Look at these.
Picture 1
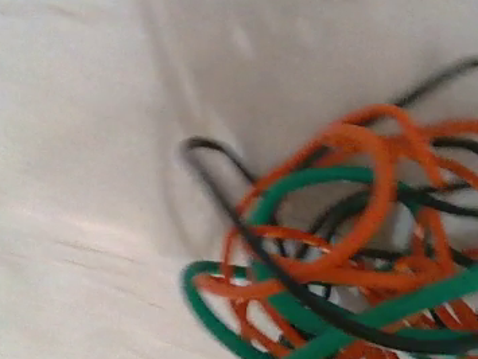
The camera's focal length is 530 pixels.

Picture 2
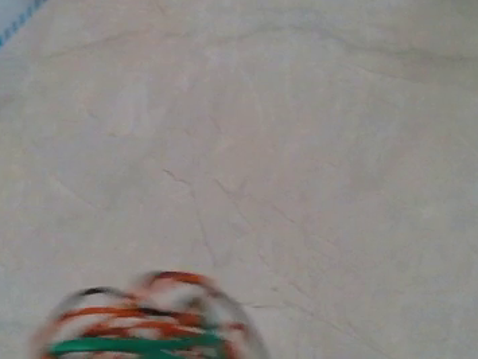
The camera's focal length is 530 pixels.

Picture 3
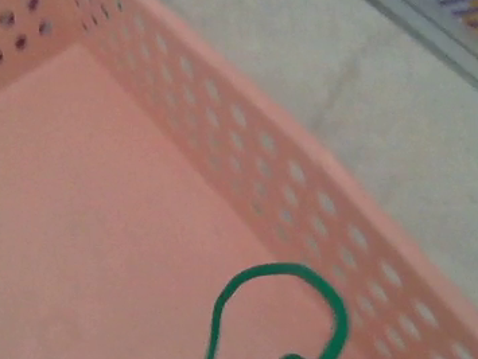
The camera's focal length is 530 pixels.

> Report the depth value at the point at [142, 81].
24.3 centimeters
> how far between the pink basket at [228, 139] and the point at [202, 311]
7.4 centimeters
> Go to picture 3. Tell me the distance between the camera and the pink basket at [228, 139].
20.2 centimeters
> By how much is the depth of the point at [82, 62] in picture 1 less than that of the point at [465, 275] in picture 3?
13.1 centimeters
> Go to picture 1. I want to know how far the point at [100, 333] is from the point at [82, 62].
6.3 centimeters
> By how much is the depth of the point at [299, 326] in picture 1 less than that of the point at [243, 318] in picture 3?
13.0 centimeters
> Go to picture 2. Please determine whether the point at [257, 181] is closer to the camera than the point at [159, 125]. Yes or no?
Yes
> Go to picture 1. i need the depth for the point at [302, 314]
8.8 centimeters
